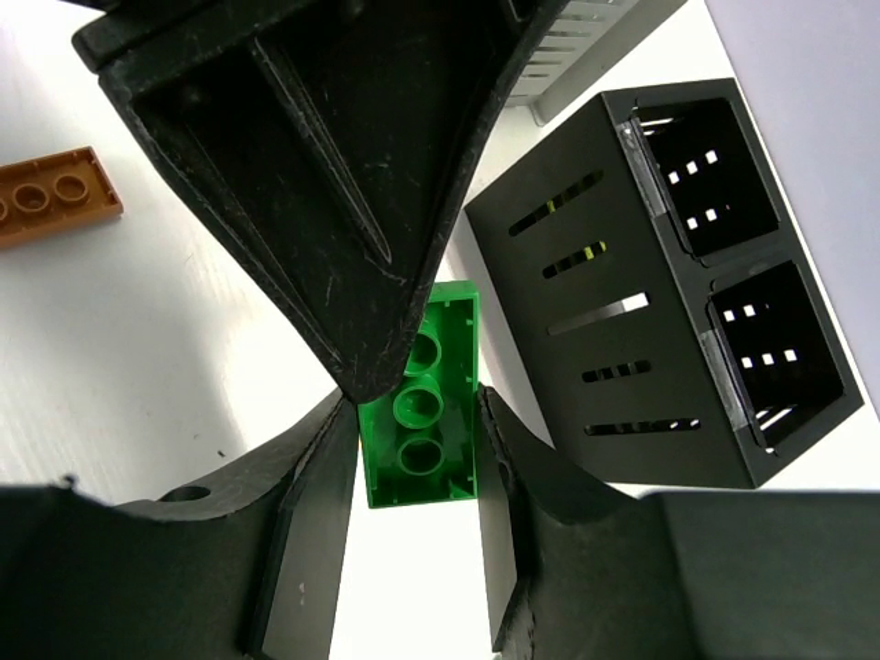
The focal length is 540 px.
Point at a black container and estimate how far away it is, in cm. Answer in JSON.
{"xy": [679, 344], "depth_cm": 24.2}
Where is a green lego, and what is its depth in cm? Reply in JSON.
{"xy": [417, 429], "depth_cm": 14.9}
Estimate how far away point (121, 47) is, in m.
0.07
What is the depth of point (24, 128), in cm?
24.9
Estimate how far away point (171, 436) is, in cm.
25.1
